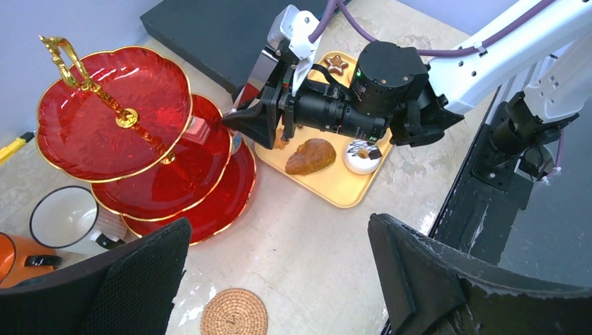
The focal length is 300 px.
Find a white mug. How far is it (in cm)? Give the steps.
Pixel: (72, 226)
Endpoints: (72, 252), (85, 188)
Span in pixels = √((85 - 72)² + (252 - 188)²) = 65 px
Actual span ≈ 8.8 cm
Distance = focal length · actual span / span in pixels = 300 · 8.8 / 65 = 40.6 cm
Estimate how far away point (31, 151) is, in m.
0.54
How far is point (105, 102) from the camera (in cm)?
31.4
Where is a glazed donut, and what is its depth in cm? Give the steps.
Pixel: (362, 165)
Endpoints: (346, 150), (378, 165)
Span in pixels = √((378 - 346)² + (165 - 150)²) = 35 px
Actual span ≈ 6.3 cm
Distance = focal length · actual span / span in pixels = 300 · 6.3 / 35 = 54.0 cm
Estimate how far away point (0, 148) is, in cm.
54.5
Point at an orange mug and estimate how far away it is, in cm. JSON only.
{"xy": [29, 259], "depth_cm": 40.4}
